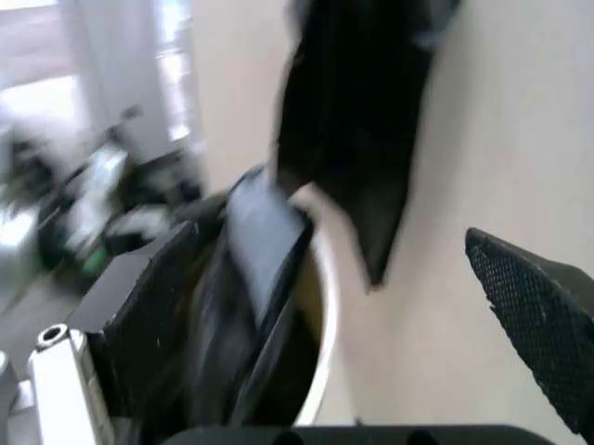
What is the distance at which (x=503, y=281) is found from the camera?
0.099 metres

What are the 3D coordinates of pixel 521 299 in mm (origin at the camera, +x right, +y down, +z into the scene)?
(69, 17, 91)

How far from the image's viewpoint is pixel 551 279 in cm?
8.0

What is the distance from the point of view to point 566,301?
0.074 metres

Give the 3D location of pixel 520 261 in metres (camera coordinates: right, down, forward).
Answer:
(0.069, 0.009, 0.090)

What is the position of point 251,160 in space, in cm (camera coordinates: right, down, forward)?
(-8.9, -10.1, 64.0)

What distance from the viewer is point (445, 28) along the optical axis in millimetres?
254

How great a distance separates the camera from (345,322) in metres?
0.569

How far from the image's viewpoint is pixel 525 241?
30.4 cm

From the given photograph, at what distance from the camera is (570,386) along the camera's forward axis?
0.075 metres

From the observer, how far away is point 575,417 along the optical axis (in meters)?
0.075

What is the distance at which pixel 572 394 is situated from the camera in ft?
0.246
